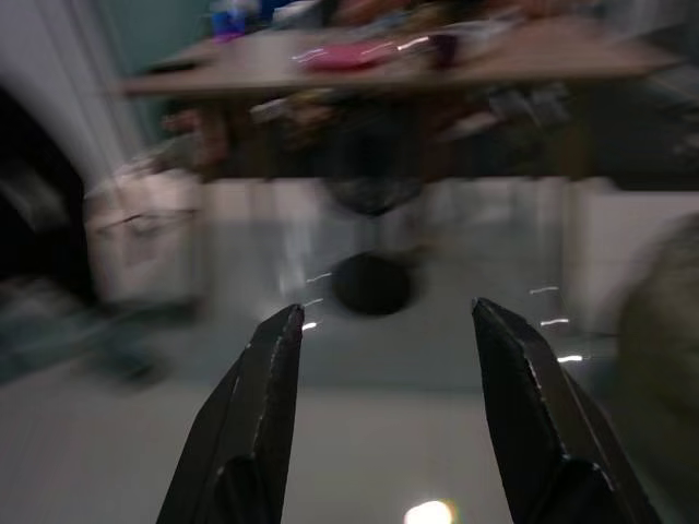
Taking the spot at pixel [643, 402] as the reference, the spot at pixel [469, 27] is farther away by 14.1 cm.
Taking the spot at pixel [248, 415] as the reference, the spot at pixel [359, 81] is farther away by 79.5 cm.
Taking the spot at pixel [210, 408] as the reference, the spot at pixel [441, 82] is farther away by 77.4 cm.
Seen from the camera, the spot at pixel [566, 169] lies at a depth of 102.4 cm.
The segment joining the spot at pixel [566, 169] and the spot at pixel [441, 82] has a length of 39.1 cm.
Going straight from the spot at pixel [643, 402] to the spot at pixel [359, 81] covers 83.0 cm.
